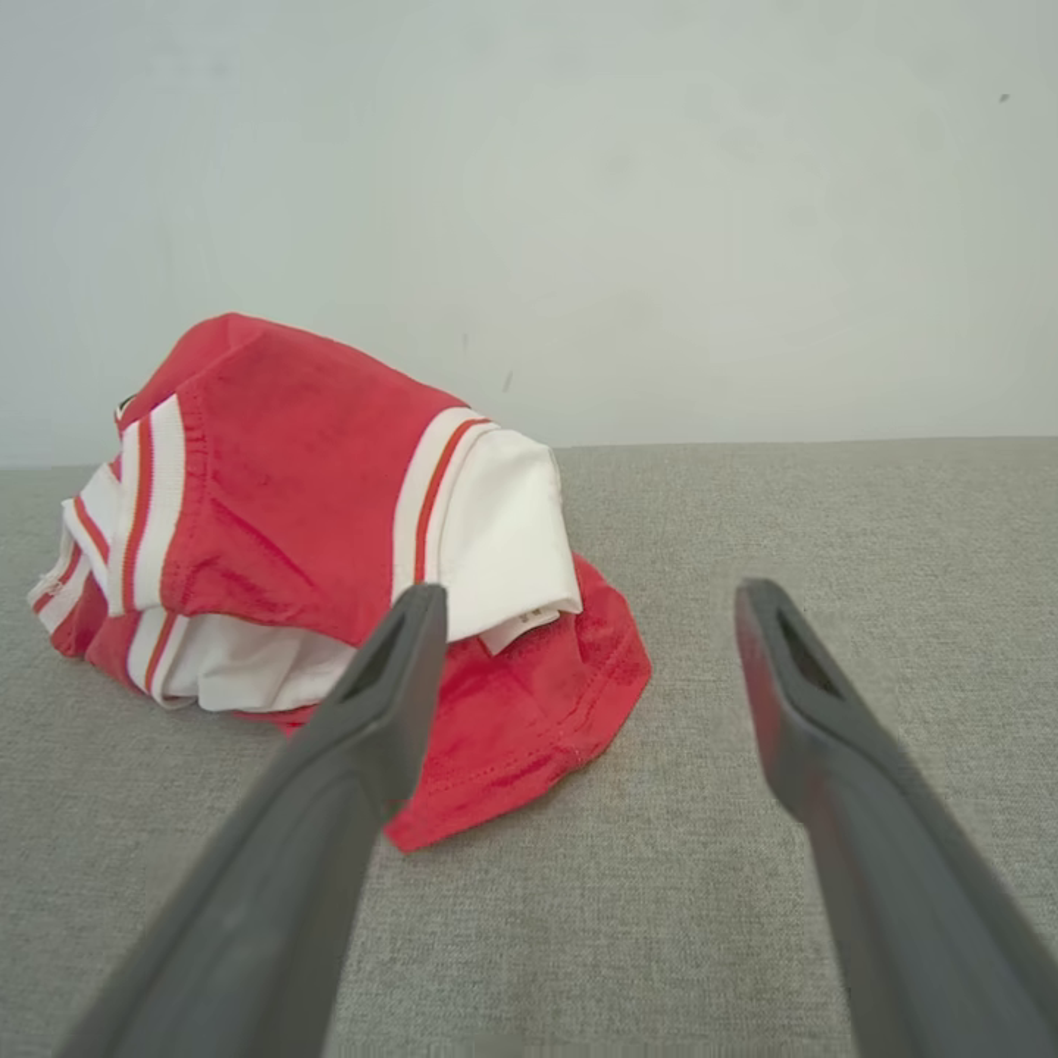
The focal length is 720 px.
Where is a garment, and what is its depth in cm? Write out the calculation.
Location: (312, 487)
Opposite edges: (121, 445), (617, 729)
Span in pixels = √((617 − 121)² + (729 − 445)²) = 572 px
Physical span ≈ 17.2 cm
Depth = focal length × physical span / span in pixels = 720 × 17.2 / 572 = 21.7 cm
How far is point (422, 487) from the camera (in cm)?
25.2
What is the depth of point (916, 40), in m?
0.482
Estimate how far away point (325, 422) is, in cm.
23.8
